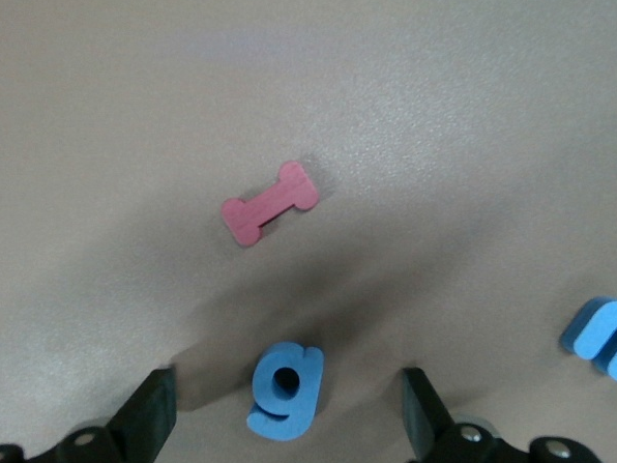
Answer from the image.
Question: the blue letter @ <288, 371> less than 39 mm from the end effector fingertips
Answer: Yes

